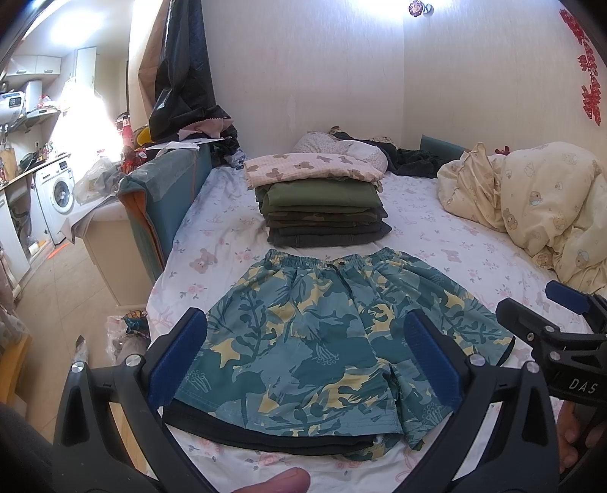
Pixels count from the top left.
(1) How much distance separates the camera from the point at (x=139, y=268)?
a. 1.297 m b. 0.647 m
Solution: b
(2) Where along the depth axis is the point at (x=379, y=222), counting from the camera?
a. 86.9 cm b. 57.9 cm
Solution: b
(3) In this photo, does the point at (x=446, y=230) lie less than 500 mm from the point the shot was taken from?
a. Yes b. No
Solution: b
